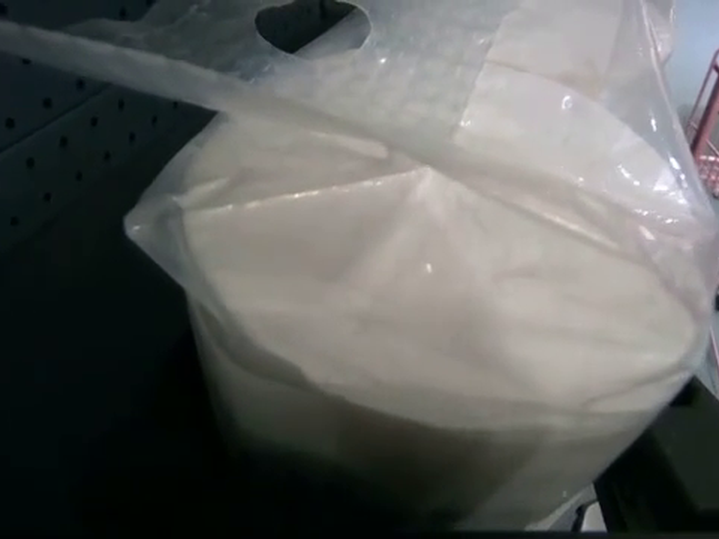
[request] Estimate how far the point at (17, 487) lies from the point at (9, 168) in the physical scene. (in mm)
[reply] Approx. 173 millimeters
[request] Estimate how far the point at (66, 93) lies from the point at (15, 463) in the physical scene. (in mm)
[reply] Approx. 210 millimeters
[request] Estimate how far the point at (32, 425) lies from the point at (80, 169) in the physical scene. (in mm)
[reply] Approx. 169 millimeters
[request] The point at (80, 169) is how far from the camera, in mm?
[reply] Approx. 318 millimeters
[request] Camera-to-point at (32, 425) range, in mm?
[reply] Approx. 218 millimeters
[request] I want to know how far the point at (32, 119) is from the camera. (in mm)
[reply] Approx. 282 millimeters
